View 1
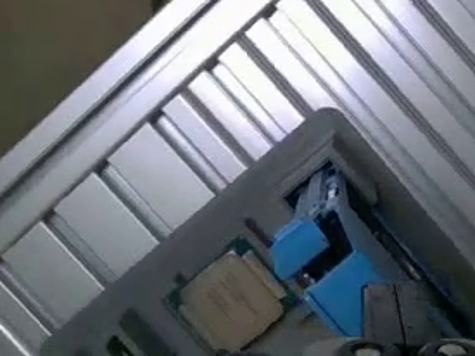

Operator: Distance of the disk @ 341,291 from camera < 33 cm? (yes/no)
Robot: Yes.
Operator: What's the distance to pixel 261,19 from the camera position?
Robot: 34.4 cm.
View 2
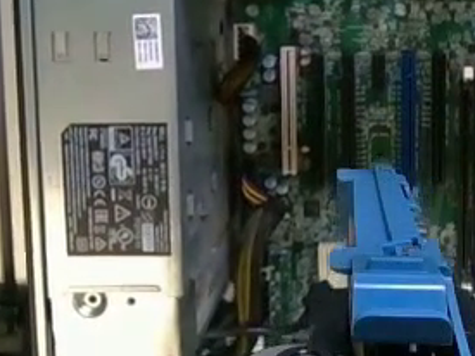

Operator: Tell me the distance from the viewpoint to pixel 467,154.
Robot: 45.4 cm.
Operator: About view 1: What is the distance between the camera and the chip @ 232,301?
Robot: 34.7 cm.
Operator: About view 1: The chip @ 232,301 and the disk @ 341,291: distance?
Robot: 16.2 cm.
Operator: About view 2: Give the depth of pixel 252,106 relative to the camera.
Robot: 46.6 cm.
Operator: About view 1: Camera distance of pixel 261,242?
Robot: 34.3 cm.
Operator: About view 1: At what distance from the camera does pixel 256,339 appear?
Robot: 35.9 cm.
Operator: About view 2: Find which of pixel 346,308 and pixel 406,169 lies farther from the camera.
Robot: Pixel 406,169.
